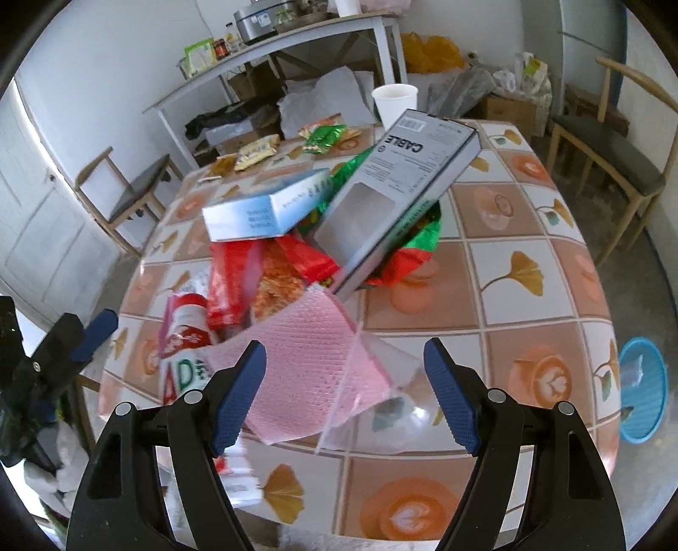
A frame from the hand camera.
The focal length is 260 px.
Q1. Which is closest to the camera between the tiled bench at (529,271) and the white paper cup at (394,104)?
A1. The tiled bench is nearer.

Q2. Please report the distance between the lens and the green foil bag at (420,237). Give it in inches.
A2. The depth is 7.2 in.

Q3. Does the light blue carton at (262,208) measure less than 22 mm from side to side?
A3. nope

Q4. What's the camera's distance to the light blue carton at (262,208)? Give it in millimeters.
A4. It's about 171 mm away.

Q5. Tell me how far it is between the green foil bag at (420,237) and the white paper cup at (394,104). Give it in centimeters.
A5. Close to 27.7 cm.

